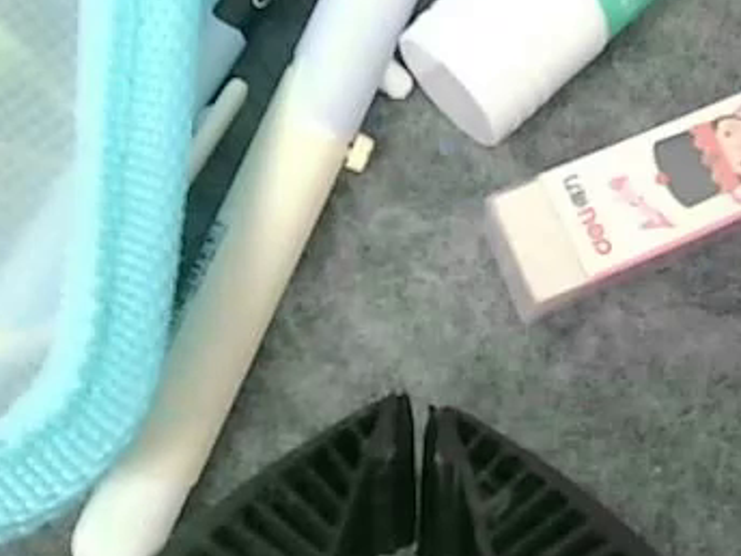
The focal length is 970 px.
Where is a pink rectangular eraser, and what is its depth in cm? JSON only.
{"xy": [599, 216], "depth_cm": 12.5}
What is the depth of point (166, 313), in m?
0.114
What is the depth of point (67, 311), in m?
0.109
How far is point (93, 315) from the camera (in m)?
0.108
